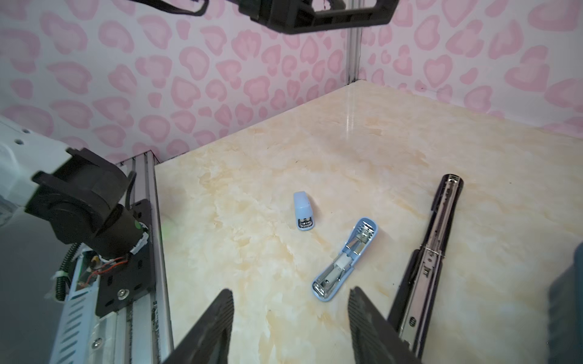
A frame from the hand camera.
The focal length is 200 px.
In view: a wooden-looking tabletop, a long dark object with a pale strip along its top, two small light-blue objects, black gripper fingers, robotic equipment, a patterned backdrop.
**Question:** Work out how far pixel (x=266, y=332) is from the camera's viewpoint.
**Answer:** The camera is 228 mm from pixel (x=266, y=332).

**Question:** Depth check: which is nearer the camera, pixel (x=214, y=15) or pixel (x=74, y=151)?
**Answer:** That would be pixel (x=74, y=151).

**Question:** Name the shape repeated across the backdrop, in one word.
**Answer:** Hearts

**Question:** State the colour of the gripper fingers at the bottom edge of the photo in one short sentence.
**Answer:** The gripper fingers are black.

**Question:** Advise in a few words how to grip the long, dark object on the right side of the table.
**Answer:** Grip across its narrow middle.

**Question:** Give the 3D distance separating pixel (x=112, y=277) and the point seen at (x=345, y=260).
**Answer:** My estimate is 333 mm.

